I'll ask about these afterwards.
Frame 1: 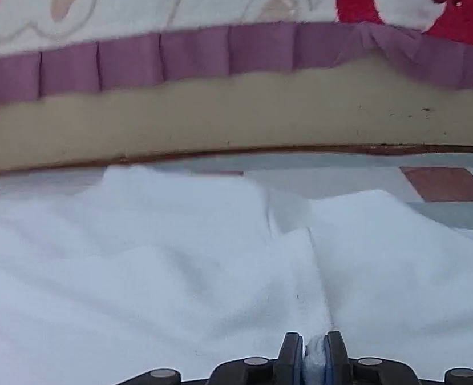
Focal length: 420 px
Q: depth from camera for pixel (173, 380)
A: Close to 86 millimeters.
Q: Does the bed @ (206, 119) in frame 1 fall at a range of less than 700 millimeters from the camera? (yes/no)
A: Yes
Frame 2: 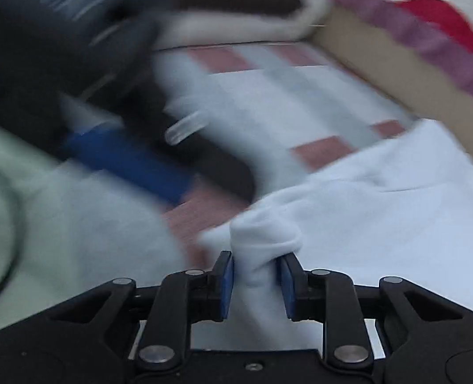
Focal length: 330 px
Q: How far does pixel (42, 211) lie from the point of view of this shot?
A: Maybe 199 millimeters.
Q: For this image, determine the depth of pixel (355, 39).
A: The camera is 449 millimeters from pixel (355, 39).
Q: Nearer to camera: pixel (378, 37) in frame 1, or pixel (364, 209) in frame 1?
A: That would be pixel (364, 209) in frame 1.
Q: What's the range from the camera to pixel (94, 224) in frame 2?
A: Estimated at 207 millimeters.
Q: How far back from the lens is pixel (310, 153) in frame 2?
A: Around 303 millimeters.
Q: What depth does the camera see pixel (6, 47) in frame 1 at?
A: It's roughly 353 millimeters from the lens.
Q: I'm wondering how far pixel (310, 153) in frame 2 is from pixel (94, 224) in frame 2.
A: About 200 millimeters apart.
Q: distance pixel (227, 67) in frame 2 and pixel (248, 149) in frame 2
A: Close to 151 millimeters.
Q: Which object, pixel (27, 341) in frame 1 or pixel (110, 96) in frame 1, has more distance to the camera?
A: Pixel (110, 96) in frame 1 is more distant.
